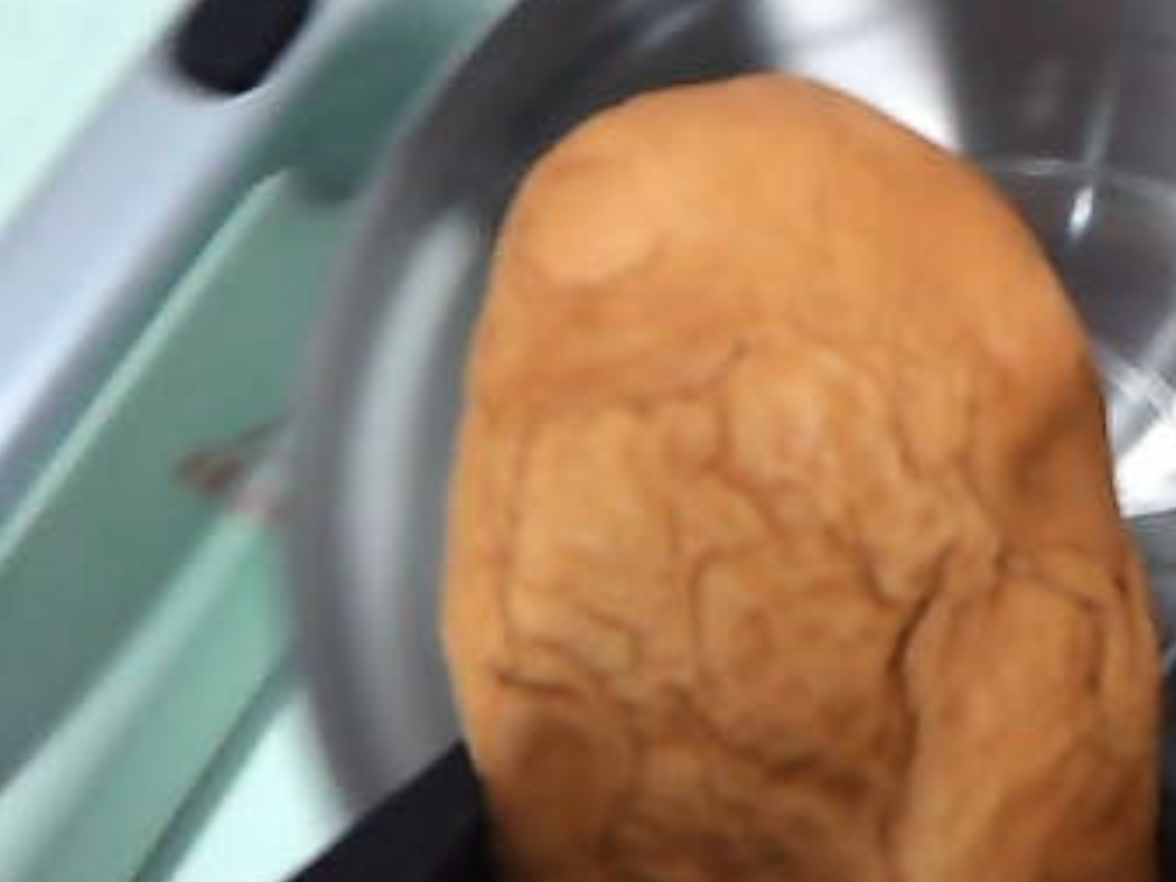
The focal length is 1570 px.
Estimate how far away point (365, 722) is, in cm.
16.8
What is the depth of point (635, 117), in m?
0.118
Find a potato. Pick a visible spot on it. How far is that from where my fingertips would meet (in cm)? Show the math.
Where the fingertips would meet: at (824, 768), depth ≈ 12.3 cm
Potato: at (796, 614), depth ≈ 10.1 cm
Forward = object depth − fingertip depth = 10.1 − 12.3 = -2.2 cm
Right of the fingertips ≈ -0.2 cm
Down from the fingertips ≈ -1.5 cm
Straight-line distance = √(forward² + right² + down²) = √((-2.2)² + (-0.2)² + (-1.5)²) = 2.7 cm
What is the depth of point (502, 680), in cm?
10.5
